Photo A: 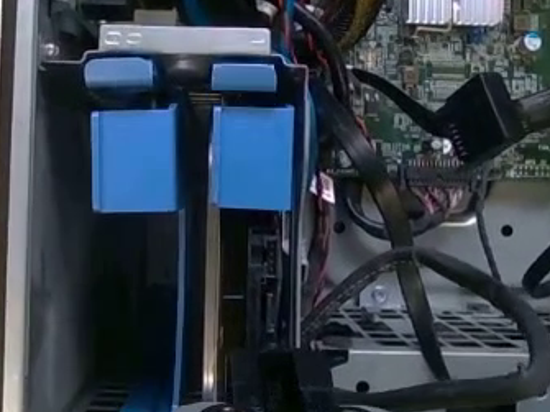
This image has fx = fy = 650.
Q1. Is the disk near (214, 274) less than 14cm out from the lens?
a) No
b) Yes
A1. a

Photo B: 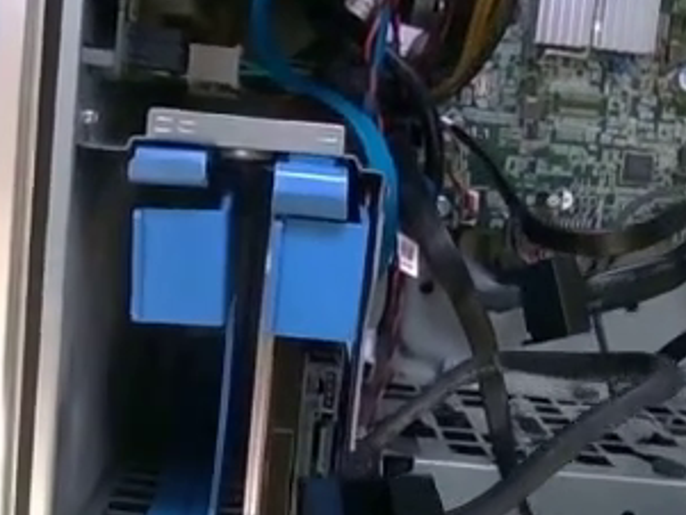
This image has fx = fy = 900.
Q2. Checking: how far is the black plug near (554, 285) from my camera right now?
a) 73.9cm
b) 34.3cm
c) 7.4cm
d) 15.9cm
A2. d

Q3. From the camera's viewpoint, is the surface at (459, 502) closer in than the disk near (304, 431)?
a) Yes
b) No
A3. b

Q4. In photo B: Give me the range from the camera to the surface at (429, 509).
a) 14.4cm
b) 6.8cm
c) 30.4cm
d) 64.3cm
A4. a

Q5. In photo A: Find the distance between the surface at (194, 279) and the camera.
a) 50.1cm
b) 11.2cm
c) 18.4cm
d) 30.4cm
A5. c

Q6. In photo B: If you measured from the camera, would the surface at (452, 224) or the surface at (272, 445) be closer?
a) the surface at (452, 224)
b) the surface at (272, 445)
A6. b

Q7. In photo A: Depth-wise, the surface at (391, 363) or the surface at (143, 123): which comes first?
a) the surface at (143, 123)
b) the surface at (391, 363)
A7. a

